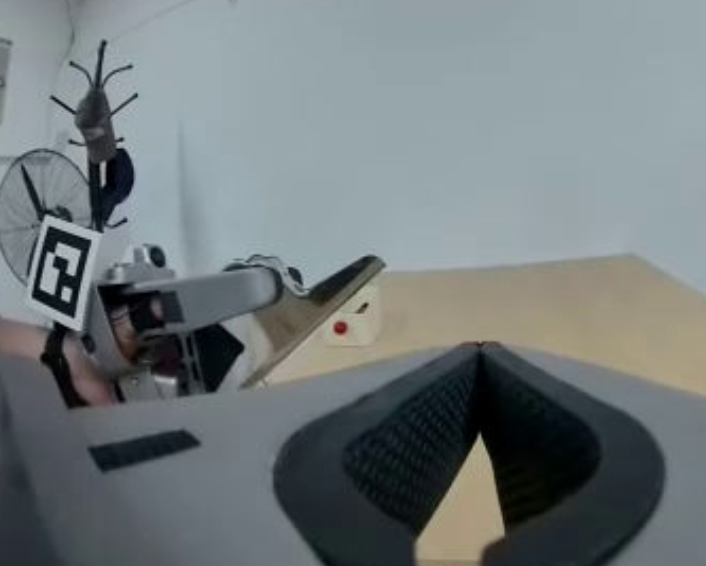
Distance from pixel <488, 193> to pixel <467, 213>? I need it in cm. Answer: 11.0
Give me the range from the camera to pixel <596, 287>. I need it in cm. Answer: 77.2
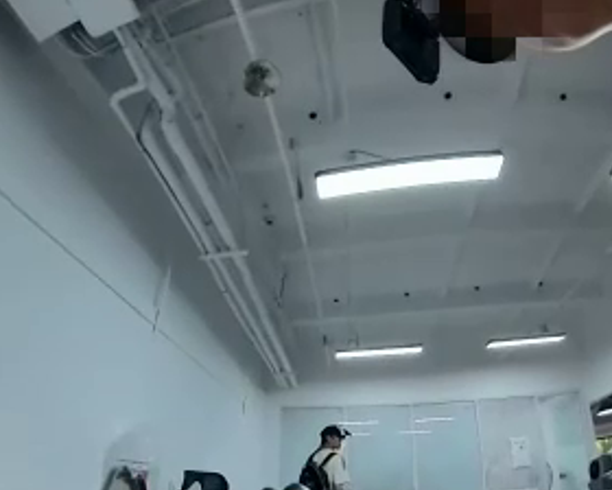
Distance from pixel <73, 482> to pixel <36, 66>? I need it in cm. Answer: 232.2
Give me the range from the camera to pixel <36, 66>. I need it in cm. Answer: 147.5
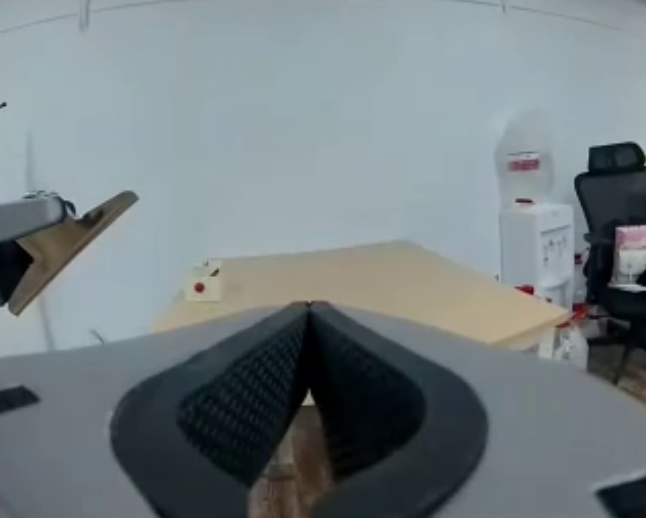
Distance from pixel <467, 252> to pixel <150, 127>? I need it in cm. Answer: 185.8
Give me the range from the camera to pixel <467, 252>. I need it in cm. Answer: 173.3
